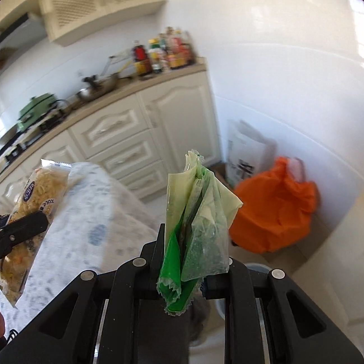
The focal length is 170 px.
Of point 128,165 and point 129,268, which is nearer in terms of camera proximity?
point 129,268

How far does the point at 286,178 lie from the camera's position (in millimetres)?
552

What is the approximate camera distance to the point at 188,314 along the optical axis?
30.4cm

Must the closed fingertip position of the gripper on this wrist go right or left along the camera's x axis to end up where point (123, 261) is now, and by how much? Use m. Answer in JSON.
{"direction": "left", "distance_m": 0.088}

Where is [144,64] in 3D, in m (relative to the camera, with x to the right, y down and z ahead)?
(-0.254, -0.807, 0.965)

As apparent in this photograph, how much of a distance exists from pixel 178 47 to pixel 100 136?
0.66 m

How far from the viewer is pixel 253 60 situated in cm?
49.5

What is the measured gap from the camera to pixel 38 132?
870mm

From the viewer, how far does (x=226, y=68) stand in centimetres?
66.7

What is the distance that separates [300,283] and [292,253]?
0.674 ft

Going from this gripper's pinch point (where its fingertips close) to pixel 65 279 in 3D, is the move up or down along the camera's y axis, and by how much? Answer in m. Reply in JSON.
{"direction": "down", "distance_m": 0.117}

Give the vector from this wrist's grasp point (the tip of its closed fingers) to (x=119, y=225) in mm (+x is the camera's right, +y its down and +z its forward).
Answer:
(-102, 34, 138)

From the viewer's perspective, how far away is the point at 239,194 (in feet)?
2.05

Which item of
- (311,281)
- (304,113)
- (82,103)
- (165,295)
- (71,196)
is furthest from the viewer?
(82,103)

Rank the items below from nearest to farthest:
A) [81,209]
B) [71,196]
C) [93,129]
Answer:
[81,209] → [71,196] → [93,129]

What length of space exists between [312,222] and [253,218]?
31.3 cm

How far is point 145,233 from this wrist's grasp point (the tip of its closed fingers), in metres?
0.20

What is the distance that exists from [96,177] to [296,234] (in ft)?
2.07

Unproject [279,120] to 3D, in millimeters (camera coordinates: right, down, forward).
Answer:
(372, -234, 554)

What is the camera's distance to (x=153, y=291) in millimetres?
64

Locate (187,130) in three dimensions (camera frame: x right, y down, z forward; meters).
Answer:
(0.037, -0.309, 1.019)

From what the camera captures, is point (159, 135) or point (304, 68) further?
point (159, 135)

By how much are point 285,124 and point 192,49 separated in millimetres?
709

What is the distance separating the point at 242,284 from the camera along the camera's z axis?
62 mm

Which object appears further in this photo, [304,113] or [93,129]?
[93,129]

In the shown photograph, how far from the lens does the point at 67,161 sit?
81.9cm

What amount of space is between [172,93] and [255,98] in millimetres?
437
